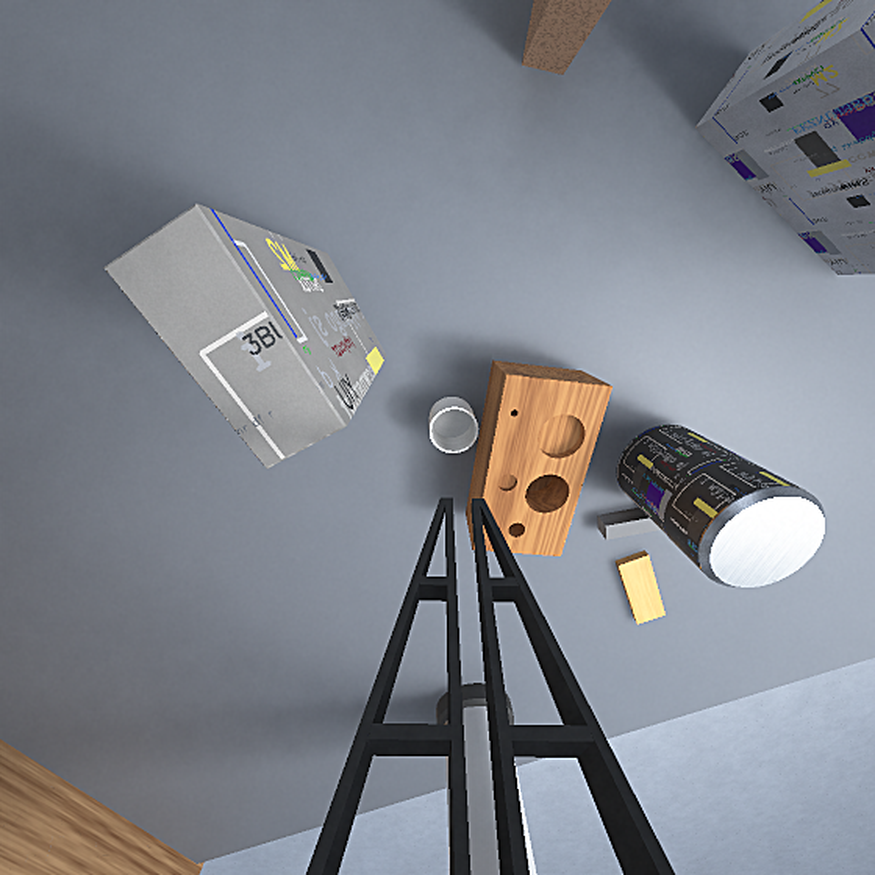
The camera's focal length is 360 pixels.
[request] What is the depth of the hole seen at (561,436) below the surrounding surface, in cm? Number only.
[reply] 0.8
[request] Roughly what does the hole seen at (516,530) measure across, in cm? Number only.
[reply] 1.3
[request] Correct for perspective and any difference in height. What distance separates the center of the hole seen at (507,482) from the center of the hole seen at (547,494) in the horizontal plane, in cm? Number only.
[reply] 3.2
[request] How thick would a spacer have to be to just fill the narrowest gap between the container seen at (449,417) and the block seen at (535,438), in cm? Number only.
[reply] 0.7
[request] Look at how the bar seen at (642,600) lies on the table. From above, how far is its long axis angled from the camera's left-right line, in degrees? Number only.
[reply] 66
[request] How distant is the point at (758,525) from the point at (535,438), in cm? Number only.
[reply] 13.5
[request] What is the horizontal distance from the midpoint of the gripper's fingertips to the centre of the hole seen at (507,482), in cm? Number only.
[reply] 8.0
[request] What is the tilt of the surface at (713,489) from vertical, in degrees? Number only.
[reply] 0
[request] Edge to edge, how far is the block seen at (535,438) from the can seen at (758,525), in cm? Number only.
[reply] 5.0
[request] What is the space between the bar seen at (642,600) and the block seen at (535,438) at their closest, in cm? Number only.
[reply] 9.2
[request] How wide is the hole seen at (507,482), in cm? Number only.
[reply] 1.4
